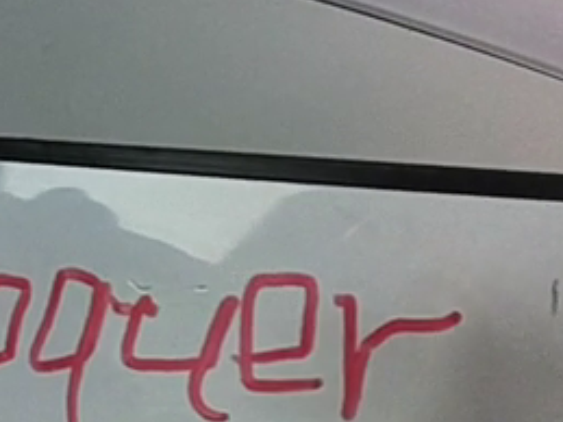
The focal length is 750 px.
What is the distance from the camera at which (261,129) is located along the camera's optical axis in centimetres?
49.1

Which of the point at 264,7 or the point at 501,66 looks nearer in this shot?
the point at 501,66

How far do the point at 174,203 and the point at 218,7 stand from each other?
0.478 metres

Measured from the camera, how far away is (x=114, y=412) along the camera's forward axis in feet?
0.578

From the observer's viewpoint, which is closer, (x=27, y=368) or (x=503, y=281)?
(x=503, y=281)

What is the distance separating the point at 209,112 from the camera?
0.505m

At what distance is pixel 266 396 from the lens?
0.556 feet

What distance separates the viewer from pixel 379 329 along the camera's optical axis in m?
0.163

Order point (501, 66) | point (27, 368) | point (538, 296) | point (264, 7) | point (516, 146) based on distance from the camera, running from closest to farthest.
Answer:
1. point (538, 296)
2. point (27, 368)
3. point (516, 146)
4. point (501, 66)
5. point (264, 7)

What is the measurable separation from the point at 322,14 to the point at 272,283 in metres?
0.468

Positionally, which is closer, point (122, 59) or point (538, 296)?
point (538, 296)

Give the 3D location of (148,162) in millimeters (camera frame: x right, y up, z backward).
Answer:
(-30, 11, -166)

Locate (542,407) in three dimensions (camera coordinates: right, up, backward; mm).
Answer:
(60, -44, -160)

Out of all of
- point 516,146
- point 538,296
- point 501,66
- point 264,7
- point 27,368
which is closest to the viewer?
point 538,296

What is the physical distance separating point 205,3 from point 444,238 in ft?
1.650

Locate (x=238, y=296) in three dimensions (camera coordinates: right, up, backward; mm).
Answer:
(-10, -19, -167)

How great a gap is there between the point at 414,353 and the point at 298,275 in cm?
3.1

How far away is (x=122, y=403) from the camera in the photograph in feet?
0.576

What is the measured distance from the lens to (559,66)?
56.6 centimetres

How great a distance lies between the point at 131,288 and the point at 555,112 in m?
0.409

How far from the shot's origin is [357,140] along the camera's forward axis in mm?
483

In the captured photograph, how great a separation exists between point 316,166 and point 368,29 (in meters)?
0.444

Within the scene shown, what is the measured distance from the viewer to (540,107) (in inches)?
19.80
